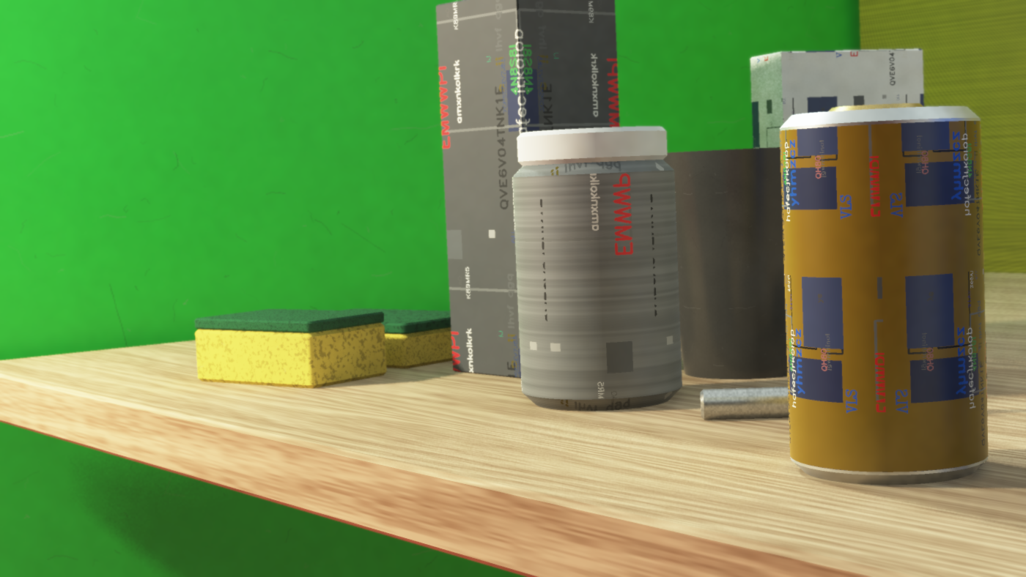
Query: If you measured from the camera, would the spot at pixel (556, 122) or the jar at (596, 269) be closer?
Result: The jar at (596, 269) sits closer.
Query: Tell me which of the cup at (731, 263) and the spot at pixel (975, 238) sits nearer to the lens.
Result: The closer one is the spot at pixel (975, 238).
Query: What's the depth to the spot at pixel (303, 274)?
Result: It's 47.1 in away.
Query: Judging from the image, how far is the sponge at (291, 347) from the can at (884, 293)?
Result: 15.8 in or so.
Query: What distance is there between the cup at (731, 263) and the jar at (596, 269)?
Result: Best guess: 4.3 in.
Query: Checking: how far is the can at (884, 293) from my camera right now?
Result: The can at (884, 293) sits about 19.9 in away.
